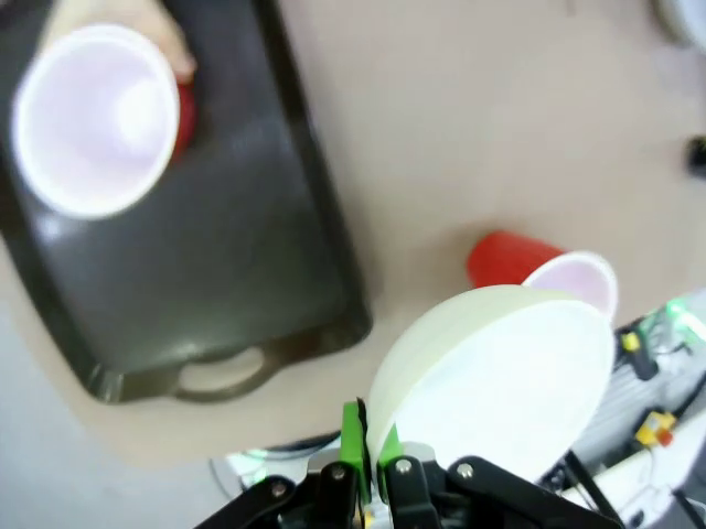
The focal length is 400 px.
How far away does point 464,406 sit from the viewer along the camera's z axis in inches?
6.45

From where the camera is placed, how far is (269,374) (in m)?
0.344

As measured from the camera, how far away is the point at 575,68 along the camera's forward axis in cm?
29.4

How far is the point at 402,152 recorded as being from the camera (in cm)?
30.0

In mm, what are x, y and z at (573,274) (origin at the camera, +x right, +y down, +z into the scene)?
(164, 1, 256)

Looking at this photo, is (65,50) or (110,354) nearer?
(65,50)

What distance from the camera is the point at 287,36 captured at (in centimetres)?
24.6

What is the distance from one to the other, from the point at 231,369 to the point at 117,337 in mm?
110

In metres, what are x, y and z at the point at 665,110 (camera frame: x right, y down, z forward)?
(0.377, -0.191, 0.332)

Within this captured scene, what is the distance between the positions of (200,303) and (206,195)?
93 millimetres

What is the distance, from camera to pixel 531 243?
28.6 centimetres

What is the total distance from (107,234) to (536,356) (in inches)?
11.92

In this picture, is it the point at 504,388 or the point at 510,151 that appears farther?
the point at 510,151

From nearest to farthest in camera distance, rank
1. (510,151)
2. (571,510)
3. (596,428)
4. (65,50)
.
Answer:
1. (571,510)
2. (65,50)
3. (510,151)
4. (596,428)

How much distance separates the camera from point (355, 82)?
26.9cm

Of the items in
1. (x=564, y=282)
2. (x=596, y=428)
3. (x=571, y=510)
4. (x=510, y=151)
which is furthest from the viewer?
(x=596, y=428)

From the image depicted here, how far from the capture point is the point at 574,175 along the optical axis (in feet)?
1.124

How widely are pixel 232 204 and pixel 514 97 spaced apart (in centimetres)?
24.9

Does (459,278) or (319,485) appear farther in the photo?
(459,278)

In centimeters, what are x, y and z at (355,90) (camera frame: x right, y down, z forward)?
(0.8, -13.3, 27.2)

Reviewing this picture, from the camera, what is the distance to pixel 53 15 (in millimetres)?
197

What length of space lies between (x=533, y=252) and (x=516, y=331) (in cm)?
14.2

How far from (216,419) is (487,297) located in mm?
340
